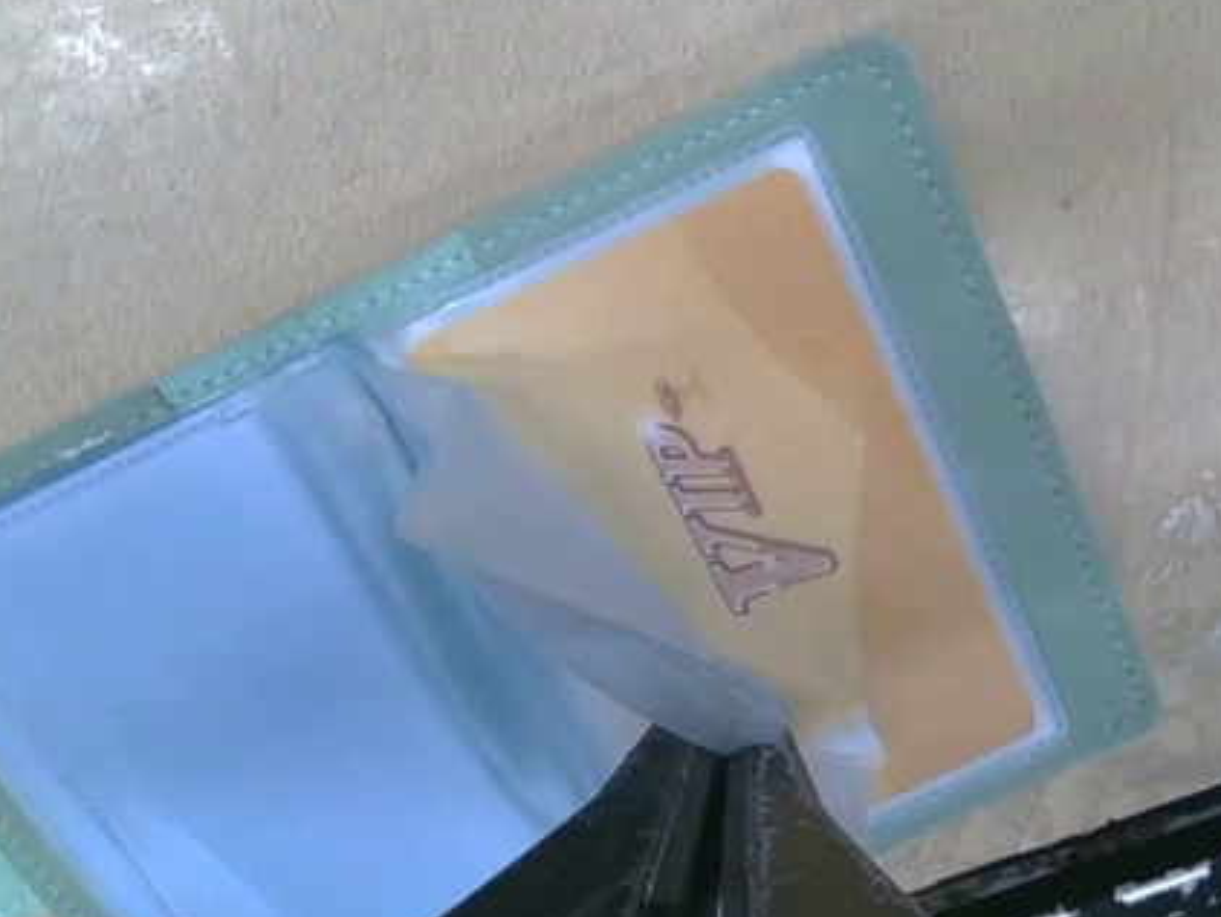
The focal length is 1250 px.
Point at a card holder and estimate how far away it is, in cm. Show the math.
Location: (250, 724)
Edge pixels: (1, 850), (1027, 372)
Size in the image = √((1027 - 1)² + (850 - 372)²) = 1132 px
Real size ≈ 16.5 cm
Depth = focal length · real size / size in the image = 1250 · 16.5 / 1132 = 18.2 cm
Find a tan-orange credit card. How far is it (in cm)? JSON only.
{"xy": [669, 354], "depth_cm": 17.0}
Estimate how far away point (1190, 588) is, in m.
0.206
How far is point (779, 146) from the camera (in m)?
0.165
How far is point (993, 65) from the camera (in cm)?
16.8
